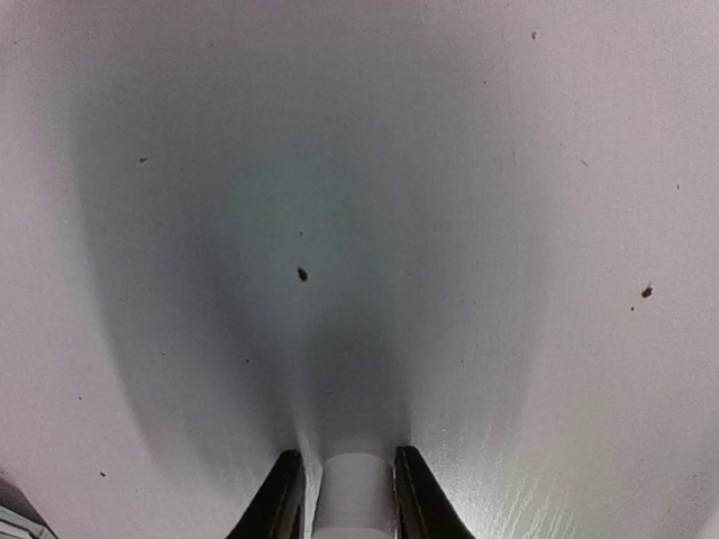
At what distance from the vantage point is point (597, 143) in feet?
0.237

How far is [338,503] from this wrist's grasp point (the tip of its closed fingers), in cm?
1.5

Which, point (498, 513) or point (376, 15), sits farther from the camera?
point (498, 513)

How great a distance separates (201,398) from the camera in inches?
3.46

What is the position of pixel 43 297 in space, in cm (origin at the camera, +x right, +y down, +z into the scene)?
(-8.2, 0.7, 8.0)

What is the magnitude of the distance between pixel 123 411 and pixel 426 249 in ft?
0.297

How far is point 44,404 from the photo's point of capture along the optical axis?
90 millimetres

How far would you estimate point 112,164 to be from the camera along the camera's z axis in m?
0.072

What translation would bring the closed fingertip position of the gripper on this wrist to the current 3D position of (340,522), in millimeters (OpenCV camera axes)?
(-2, 3, -21)

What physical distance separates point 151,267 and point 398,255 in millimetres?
54

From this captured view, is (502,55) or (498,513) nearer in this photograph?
(502,55)

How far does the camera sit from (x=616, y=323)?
0.085 metres

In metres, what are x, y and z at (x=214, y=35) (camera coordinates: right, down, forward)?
(-0.028, -0.048, 0.065)

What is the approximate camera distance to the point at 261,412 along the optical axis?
8.9 centimetres

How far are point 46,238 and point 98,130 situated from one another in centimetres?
3.1

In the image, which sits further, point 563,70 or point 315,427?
point 315,427

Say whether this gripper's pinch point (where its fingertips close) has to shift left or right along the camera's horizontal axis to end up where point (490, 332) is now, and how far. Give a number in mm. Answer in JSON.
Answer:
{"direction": "right", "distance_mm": 32}

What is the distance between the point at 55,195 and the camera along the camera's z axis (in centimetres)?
7.3

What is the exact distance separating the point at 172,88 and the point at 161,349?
6.0 cm

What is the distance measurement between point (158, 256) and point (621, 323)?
0.116m

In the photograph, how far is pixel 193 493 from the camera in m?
0.098

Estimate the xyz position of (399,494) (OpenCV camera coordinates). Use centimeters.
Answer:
(1.2, 5.5, 8.4)

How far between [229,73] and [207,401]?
7.6 cm

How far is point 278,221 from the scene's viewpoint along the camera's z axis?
7.6 centimetres

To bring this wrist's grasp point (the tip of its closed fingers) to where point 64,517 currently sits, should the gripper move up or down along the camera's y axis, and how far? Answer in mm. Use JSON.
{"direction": "down", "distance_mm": 51}
